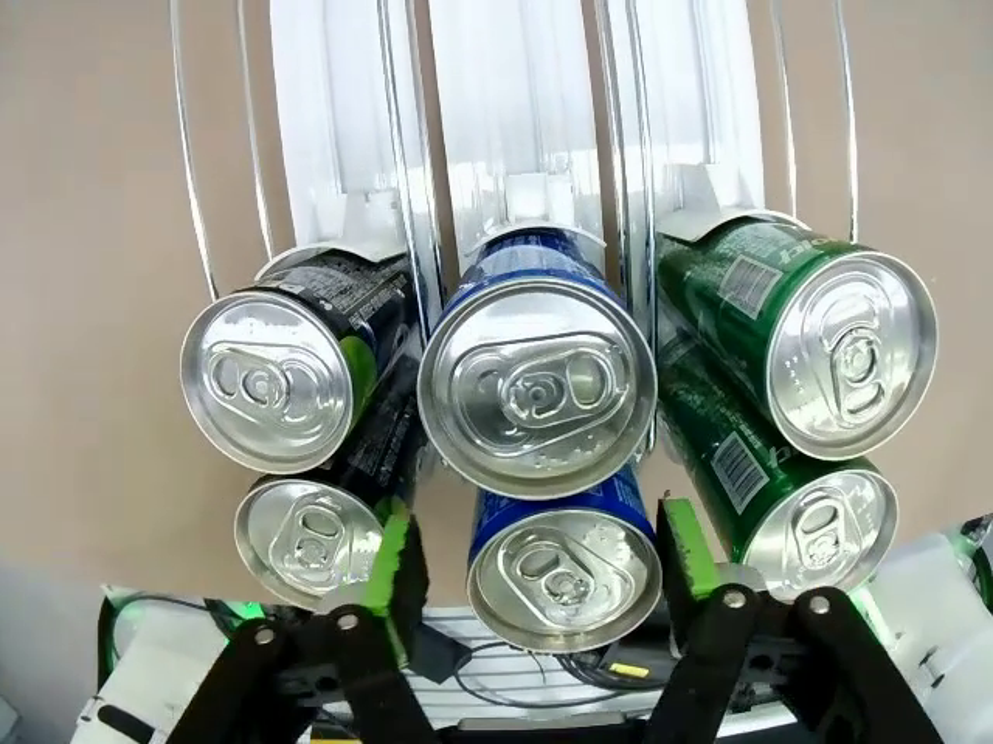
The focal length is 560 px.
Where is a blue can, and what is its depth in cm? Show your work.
Position in the image: (563, 569)
Edge pixels: (469, 582), (654, 550)
Size in pixels = sqrt((654 - 469)**2 + (582 - 550)**2) = 188 px
True size ~ 4.8 cm
Distance from the camera = focal length * true size / size in pixels = 560 * 4.8 / 188 = 14.3 cm
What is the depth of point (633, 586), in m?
0.137
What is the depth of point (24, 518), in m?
0.336
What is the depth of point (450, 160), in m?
0.227
